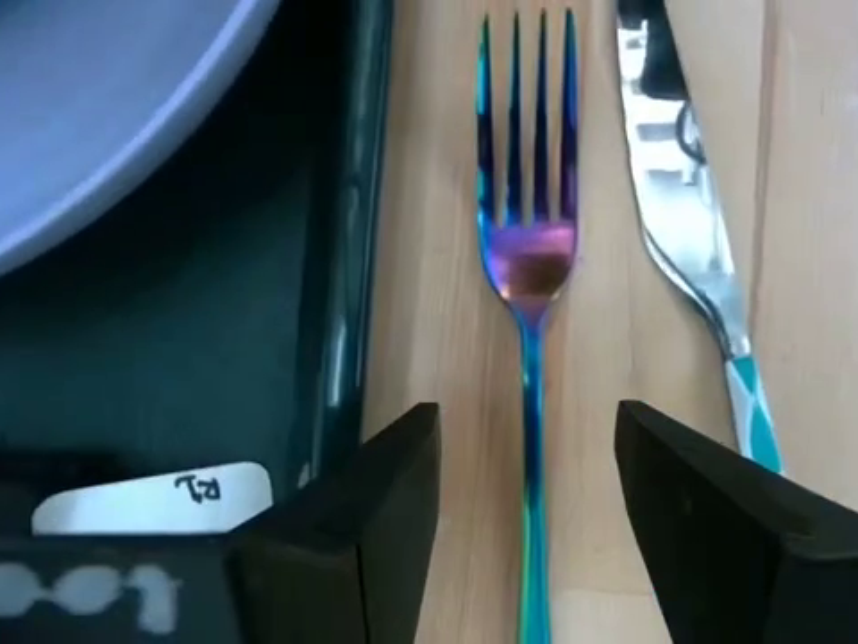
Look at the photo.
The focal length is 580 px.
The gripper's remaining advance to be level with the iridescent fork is 2 inches.
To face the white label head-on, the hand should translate 3 inches to the left and 1 inch down.
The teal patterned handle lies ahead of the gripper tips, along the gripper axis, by 1 inch.
